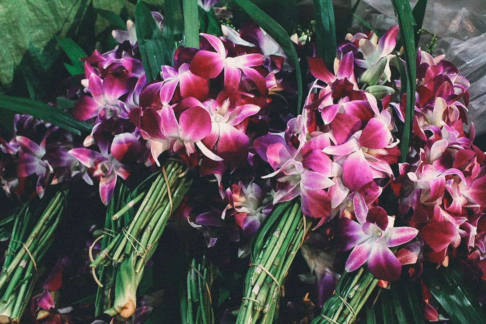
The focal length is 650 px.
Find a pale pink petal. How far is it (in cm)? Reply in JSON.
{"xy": [356, 171], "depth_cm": 51.6}
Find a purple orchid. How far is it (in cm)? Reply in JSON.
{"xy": [374, 240], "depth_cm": 54.7}
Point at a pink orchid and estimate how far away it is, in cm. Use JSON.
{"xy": [175, 129], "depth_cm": 53.2}
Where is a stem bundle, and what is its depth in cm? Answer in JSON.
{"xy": [140, 234], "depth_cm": 54.9}
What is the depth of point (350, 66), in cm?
57.5
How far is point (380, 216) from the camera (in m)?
0.53
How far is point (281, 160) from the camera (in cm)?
54.3
